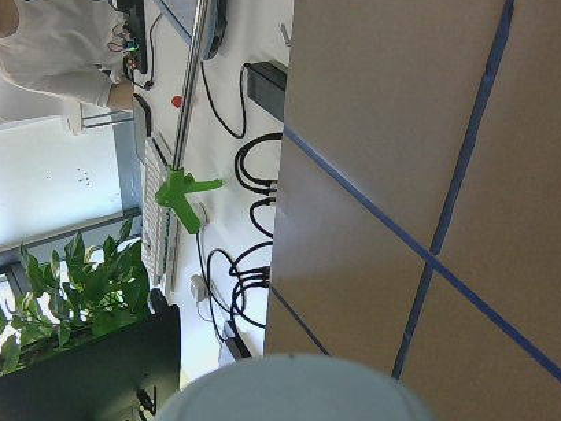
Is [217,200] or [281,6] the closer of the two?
[281,6]

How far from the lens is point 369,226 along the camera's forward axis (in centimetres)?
61.0

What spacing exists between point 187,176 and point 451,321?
0.572 meters

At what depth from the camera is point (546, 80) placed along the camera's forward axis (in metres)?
0.408

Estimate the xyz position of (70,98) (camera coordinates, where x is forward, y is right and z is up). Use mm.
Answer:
(1655, -547, 294)

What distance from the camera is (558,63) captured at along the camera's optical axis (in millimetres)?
397

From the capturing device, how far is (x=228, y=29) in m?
0.899

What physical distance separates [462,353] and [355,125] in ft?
0.721

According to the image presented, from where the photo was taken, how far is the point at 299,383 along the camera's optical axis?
0.135m

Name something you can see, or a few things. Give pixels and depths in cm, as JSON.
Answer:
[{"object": "person", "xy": [7, 40], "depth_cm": 148.2}]

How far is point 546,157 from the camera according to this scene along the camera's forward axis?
1.385 feet

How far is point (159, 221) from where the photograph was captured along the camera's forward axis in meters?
1.331

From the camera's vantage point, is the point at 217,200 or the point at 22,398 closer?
the point at 22,398

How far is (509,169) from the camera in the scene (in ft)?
1.477

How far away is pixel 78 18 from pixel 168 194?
711 mm

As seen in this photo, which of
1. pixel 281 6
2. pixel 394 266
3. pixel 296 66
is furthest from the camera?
pixel 281 6

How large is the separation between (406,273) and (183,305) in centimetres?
95.4

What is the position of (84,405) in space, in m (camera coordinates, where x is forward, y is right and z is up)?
(1.039, -0.329, -0.327)
